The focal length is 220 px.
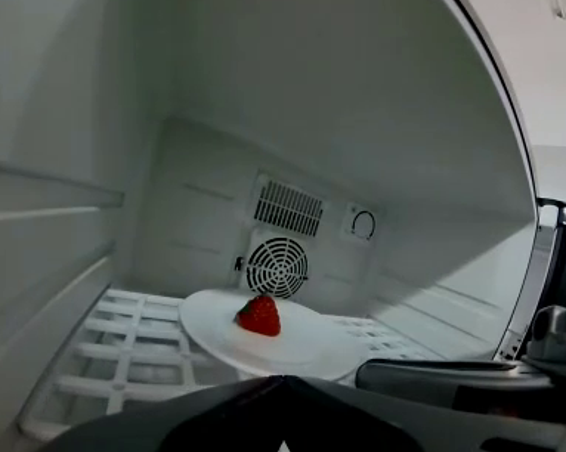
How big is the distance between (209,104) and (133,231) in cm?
13.3

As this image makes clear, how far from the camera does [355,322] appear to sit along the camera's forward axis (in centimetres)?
28.0

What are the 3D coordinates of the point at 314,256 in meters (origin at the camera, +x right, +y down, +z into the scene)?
(0.040, 0.039, 0.285)

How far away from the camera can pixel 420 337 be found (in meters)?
0.237

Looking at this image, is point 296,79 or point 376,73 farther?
point 296,79

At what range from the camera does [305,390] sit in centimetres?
7.5

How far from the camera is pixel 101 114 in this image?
0.087 metres

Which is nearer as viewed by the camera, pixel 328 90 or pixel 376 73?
pixel 376 73

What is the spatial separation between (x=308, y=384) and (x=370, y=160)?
0.197 m

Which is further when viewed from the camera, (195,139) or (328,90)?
(195,139)

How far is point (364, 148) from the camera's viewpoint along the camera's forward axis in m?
0.190

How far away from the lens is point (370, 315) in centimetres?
31.4

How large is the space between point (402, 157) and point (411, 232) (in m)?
0.158

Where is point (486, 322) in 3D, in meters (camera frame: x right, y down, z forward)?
(0.228, 0.096, 0.179)

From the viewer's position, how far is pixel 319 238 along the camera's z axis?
0.287 meters

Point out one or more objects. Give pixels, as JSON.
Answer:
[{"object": "plate", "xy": [314, 337]}]

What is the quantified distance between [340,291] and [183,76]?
0.308m

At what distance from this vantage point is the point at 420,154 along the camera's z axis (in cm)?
16.5
